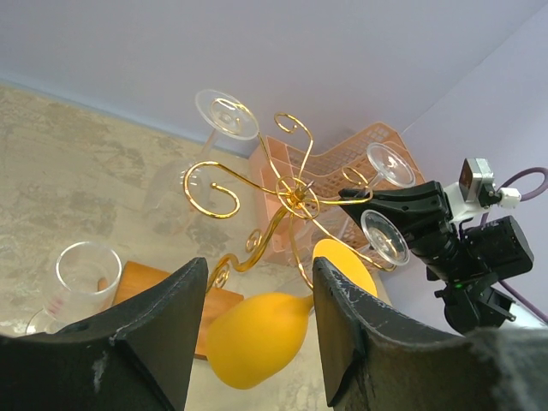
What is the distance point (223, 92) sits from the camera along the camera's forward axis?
0.766 metres

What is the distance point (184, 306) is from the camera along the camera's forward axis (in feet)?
0.352

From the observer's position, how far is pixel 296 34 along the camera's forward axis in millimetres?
699

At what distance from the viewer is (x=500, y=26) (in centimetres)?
80.7

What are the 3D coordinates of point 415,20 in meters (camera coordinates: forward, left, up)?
(0.738, -0.308, 0.422)

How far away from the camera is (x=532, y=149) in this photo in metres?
0.756

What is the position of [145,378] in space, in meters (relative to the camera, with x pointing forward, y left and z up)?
(0.075, 0.030, -0.038)

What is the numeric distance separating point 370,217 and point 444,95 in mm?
764

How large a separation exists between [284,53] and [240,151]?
0.285 m

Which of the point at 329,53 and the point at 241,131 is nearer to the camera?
the point at 241,131

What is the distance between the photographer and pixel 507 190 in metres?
0.362

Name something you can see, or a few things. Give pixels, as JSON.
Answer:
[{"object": "gold wine glass rack", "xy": [295, 195]}, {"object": "upright clear glass", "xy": [86, 274]}]

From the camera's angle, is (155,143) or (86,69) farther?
(155,143)

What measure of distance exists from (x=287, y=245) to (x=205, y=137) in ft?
1.153

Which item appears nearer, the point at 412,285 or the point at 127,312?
the point at 127,312

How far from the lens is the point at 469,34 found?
2.631 ft

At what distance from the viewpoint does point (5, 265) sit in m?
0.437

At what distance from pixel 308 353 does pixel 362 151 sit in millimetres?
568
